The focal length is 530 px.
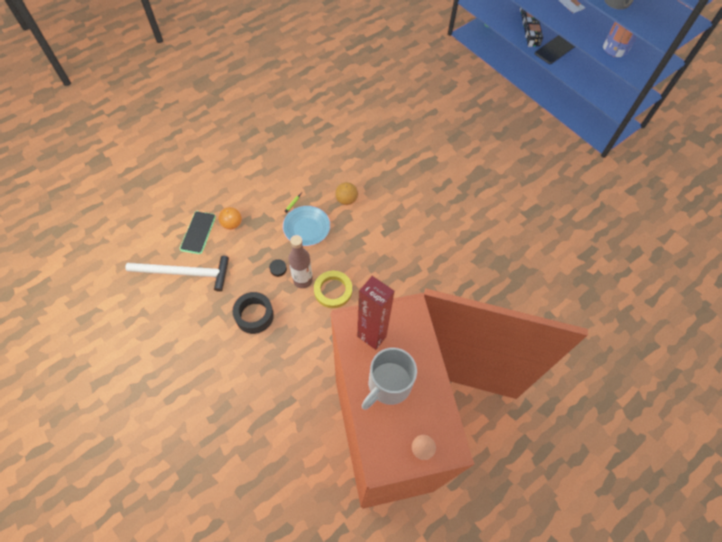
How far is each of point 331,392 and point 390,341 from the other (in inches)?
19.85

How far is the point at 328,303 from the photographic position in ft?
5.04

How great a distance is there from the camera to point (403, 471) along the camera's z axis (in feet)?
2.91

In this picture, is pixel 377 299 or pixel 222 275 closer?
pixel 377 299

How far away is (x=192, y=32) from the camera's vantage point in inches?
82.47

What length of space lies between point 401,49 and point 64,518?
188.3 centimetres

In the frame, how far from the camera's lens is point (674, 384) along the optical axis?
4.817 ft

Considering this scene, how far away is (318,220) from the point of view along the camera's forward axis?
1.69m

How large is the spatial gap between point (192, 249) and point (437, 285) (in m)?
0.76

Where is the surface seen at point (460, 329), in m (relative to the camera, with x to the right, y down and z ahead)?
(0.215, 0.125, 1.138)

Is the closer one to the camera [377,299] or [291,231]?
[377,299]

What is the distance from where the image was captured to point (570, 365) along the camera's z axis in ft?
4.88

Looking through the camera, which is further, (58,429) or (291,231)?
(291,231)

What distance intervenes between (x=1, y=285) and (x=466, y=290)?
1381mm

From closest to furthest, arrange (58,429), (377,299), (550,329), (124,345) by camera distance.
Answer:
(377,299)
(550,329)
(58,429)
(124,345)

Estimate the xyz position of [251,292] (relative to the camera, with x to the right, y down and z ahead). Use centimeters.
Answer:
(-31.5, 6.1, 151.9)

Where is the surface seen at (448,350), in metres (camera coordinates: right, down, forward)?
(0.209, 0.188, 1.258)

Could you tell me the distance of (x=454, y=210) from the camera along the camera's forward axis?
1.73 metres

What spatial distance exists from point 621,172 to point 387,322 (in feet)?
4.26

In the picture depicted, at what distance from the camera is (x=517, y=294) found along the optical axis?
1.59 meters

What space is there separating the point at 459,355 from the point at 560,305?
47.9cm

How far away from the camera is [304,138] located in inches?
72.92

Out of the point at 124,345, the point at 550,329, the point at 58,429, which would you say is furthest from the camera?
the point at 124,345
